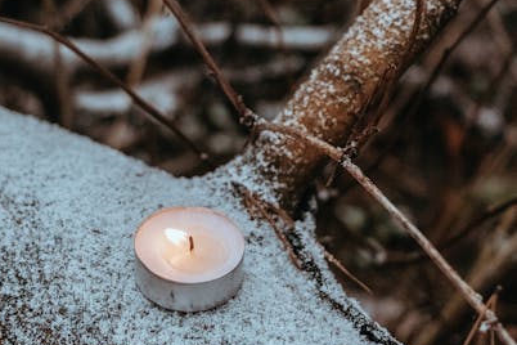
How far into the scene is the tealight candle at column 188, row 258, counting from the camera? Round it.
32 centimeters
what depth is the spot at column 176, row 272 at
Round it.
31 centimeters
Measure how far the tealight candle at column 188, row 258 and the spot at column 251, row 218 are from each other. Round it.
6 centimeters
Is distance camera to the spot at column 8, row 211 smaller than 80 centimeters?
Yes
is the spot at column 251, row 218 further away than 50 centimeters from cam
No
Is the spot at column 318, row 116 less than 20 centimeters out from the lens?
No
